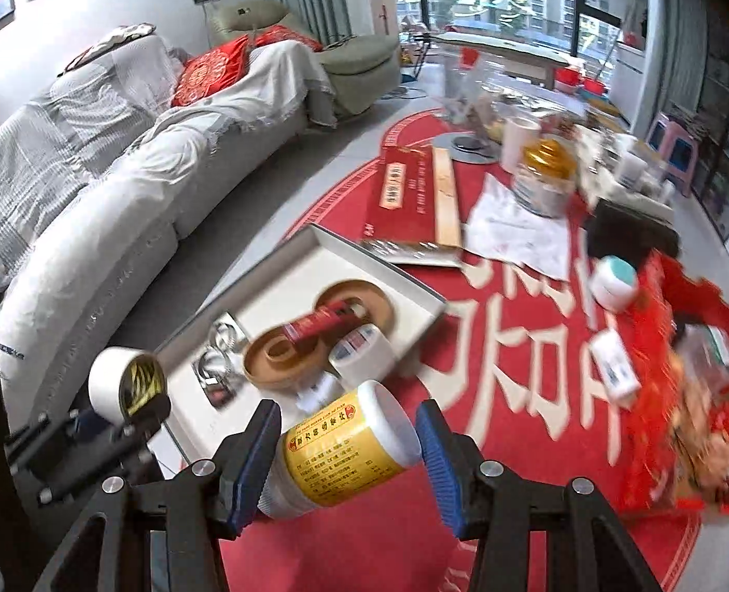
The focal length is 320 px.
Q: What distance separates the yellow-labelled white bottle at x=345, y=450 from the camera (mm)?
A: 91
Q: Camera-to-spot at pixel x=291, y=251 range (mm)?
A: 396
Q: The spot at pixel x=497, y=242 is how far from the camera (mm)?
A: 397
Q: So which is further, the spot at pixel x=221, y=235 or the spot at pixel x=430, y=305?
A: spot at pixel x=221, y=235
Q: Does the camera see the spot at pixel x=289, y=169 at a greater distance than the spot at pixel x=282, y=227? Reply YES or NO.
A: YES
